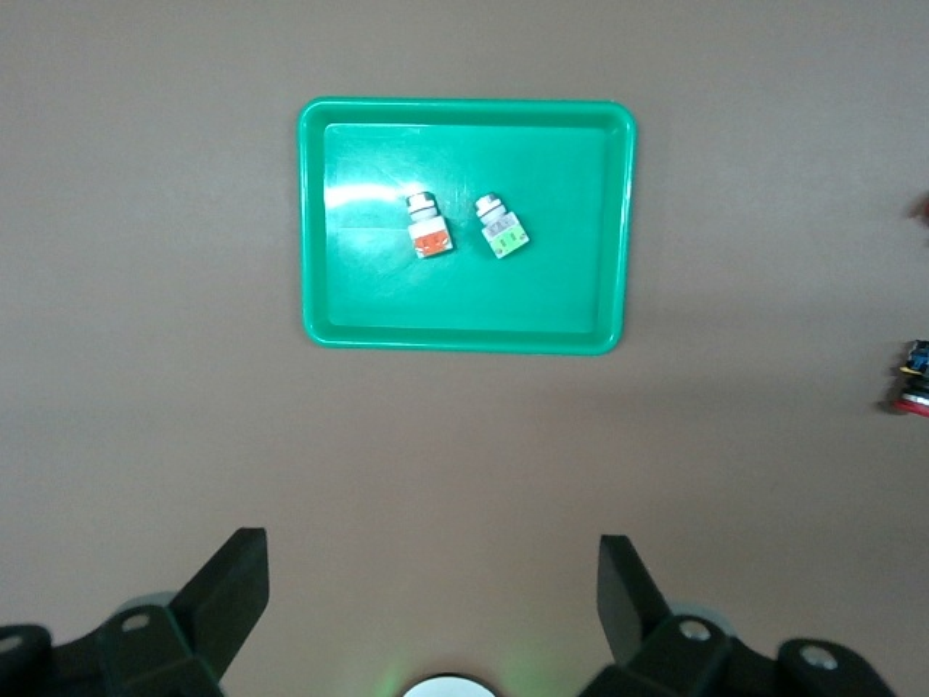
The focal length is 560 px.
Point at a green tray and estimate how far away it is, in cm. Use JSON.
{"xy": [556, 159], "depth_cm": 58.0}
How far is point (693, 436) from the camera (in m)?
0.635
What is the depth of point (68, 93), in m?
0.582
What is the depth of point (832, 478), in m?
0.639
